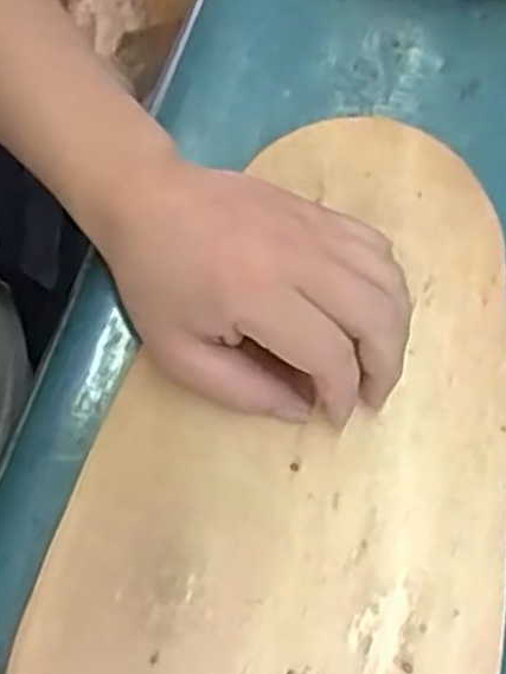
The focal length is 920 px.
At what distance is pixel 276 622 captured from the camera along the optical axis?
16.35 inches

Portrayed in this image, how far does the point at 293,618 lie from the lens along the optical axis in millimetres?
416

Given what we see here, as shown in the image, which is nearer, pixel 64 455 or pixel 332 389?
pixel 332 389

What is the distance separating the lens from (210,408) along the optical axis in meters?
0.429

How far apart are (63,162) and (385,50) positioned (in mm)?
181

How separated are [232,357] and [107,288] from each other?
8.3cm

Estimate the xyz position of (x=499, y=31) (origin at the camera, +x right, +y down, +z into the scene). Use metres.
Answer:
(0.127, -0.158, 0.482)

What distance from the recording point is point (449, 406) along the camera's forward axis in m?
0.430

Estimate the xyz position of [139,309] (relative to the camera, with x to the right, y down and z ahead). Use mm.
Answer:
(-50, -12, 401)

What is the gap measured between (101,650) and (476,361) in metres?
0.217

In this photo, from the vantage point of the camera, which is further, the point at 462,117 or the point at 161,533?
the point at 462,117

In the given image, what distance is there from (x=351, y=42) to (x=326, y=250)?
14.4 centimetres

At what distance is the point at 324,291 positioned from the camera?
38.4cm

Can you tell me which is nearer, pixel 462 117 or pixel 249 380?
pixel 249 380

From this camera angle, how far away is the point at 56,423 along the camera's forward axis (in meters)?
0.437

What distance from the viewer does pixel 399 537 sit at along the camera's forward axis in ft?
1.381

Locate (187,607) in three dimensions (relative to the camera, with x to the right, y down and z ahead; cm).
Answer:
(-3.0, 12.2, 41.6)

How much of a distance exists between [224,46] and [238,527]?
0.243 metres

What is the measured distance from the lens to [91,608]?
16.25 inches

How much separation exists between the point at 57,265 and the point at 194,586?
22.8 cm

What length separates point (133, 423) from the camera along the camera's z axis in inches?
16.76
